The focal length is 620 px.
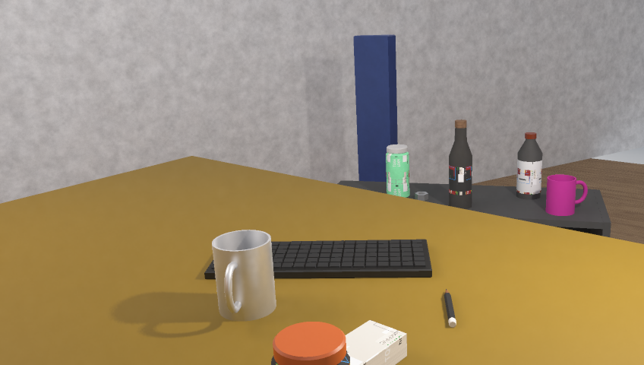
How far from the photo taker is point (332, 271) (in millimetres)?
968

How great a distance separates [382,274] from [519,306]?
211mm

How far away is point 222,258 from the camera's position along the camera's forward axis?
836mm

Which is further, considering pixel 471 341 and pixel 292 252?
pixel 292 252

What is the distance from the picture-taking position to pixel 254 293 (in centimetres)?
84.7

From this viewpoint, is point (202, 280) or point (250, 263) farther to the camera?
point (202, 280)

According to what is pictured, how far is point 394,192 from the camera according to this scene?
1.738 meters

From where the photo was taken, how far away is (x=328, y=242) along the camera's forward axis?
1074 mm

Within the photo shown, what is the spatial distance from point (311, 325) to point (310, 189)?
91.3cm

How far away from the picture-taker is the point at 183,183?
1.567 meters

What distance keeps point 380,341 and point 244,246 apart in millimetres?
275

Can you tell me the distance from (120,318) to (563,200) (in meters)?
1.110

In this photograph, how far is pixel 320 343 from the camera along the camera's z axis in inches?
20.42

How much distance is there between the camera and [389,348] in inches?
28.21

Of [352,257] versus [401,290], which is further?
[352,257]

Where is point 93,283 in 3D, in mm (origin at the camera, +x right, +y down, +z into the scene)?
(-368, 162, 1004)

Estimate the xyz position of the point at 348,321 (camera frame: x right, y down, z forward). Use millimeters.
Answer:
(35, 187, 838)
